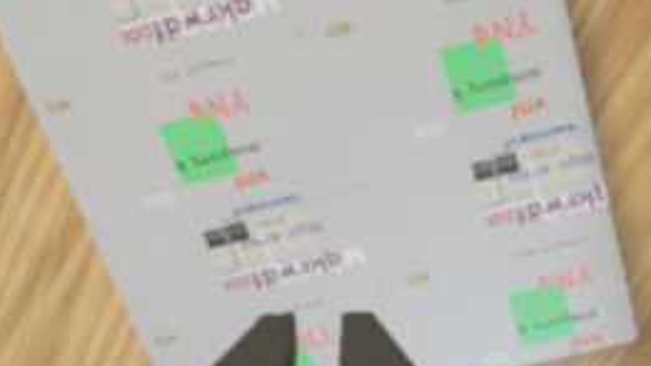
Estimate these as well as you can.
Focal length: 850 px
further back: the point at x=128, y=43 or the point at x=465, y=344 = point at x=465, y=344
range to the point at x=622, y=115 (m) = 0.241
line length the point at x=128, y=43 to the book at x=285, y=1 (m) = 0.045
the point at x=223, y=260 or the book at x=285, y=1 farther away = point at x=223, y=260
